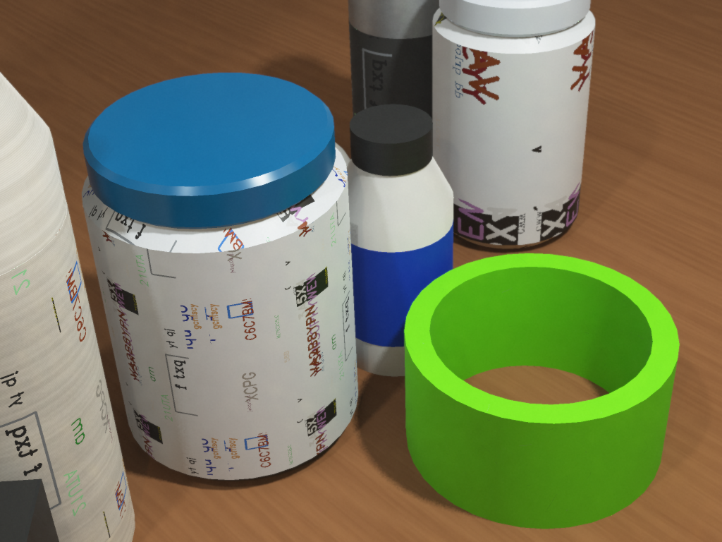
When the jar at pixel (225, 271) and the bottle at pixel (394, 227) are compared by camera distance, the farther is the bottle.
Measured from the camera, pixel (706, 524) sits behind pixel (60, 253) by 7 centimetres.
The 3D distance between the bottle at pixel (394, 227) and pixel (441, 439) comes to 8 centimetres.
